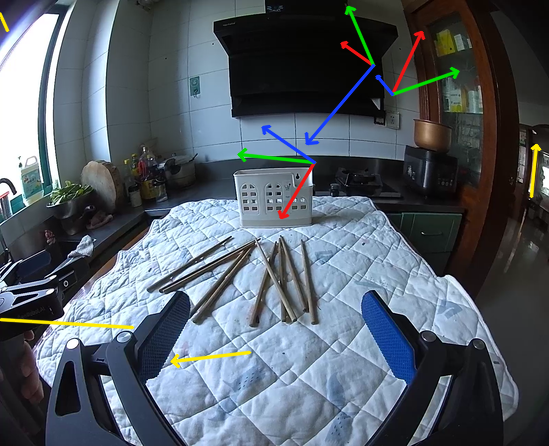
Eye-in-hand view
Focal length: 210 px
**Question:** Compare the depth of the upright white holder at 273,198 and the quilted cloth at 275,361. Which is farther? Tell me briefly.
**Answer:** That's the upright white holder.

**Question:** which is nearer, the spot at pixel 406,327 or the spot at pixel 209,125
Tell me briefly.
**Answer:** The spot at pixel 406,327, I think.

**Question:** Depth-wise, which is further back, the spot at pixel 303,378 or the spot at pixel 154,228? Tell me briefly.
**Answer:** the spot at pixel 154,228

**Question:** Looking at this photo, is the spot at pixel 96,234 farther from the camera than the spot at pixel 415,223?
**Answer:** No.

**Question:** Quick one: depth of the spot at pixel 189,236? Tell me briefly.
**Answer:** Depth: 535mm.

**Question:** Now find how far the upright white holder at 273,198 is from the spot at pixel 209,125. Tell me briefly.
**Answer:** It's about 959mm.

